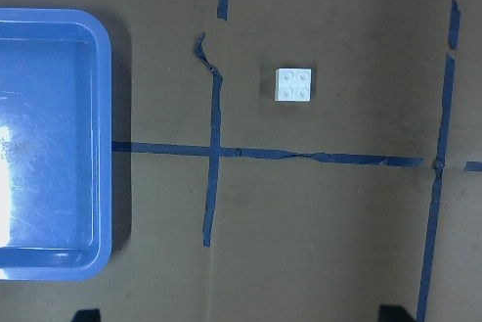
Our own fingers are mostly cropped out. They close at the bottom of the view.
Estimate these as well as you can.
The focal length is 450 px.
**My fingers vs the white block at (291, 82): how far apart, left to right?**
7.4 cm to the right

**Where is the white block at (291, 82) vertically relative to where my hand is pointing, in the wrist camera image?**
10.1 cm up

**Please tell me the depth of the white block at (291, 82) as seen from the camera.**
44.8 cm

